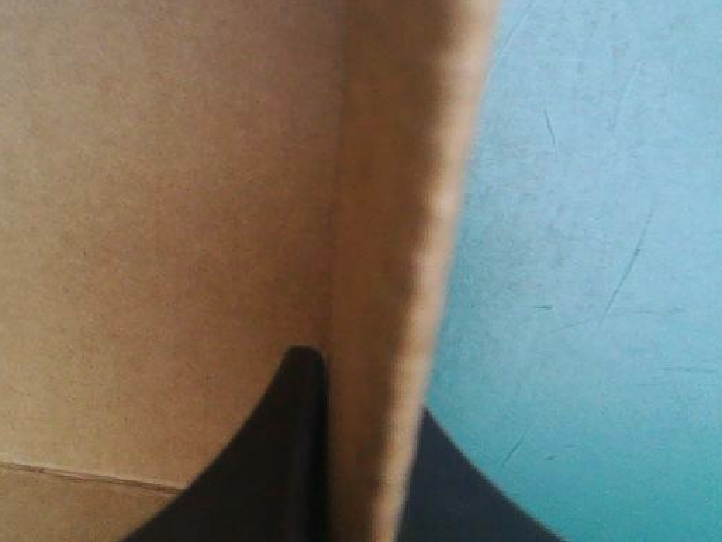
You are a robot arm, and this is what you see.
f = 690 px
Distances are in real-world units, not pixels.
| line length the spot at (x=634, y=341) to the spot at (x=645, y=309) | 1.2cm |
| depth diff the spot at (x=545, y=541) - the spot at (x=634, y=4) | -17.3cm |
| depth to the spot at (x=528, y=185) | 25.3cm |
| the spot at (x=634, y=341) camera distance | 26.1cm |
